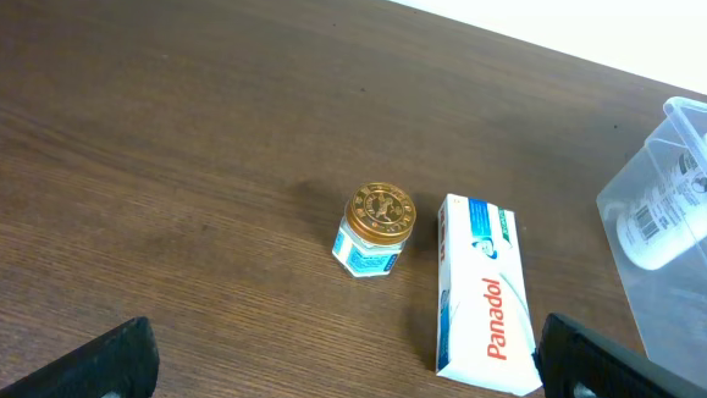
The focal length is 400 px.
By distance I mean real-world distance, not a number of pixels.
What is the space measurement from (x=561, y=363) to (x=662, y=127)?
288 mm

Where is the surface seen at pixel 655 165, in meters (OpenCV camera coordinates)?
(0.222, -0.025, 0.289)

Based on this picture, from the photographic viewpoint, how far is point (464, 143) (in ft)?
1.21

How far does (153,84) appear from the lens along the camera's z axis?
33.3 cm

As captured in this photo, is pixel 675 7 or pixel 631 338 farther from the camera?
pixel 675 7

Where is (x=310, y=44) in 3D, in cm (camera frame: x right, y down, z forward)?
(-4.7, -16.9, 43.1)

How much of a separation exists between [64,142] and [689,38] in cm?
72.7

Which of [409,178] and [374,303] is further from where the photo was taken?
[409,178]

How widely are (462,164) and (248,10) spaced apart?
0.993 feet

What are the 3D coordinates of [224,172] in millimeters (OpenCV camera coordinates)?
(-94, -19, 287)

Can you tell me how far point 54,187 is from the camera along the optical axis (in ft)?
0.82

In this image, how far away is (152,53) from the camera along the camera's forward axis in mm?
362

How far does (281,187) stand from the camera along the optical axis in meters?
0.29

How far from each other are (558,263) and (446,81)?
235 millimetres

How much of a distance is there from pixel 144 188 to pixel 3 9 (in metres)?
0.26

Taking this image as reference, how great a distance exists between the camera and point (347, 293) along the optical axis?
244 mm

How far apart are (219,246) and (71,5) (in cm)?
32.6

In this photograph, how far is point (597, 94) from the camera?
1.637 ft

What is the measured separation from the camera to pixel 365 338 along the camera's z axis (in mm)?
228

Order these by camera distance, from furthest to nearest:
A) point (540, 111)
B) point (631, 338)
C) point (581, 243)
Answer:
1. point (540, 111)
2. point (581, 243)
3. point (631, 338)

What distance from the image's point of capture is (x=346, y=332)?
22.8 cm

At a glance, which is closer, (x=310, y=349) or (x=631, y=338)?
(x=310, y=349)

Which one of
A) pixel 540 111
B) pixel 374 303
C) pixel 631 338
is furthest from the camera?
pixel 540 111
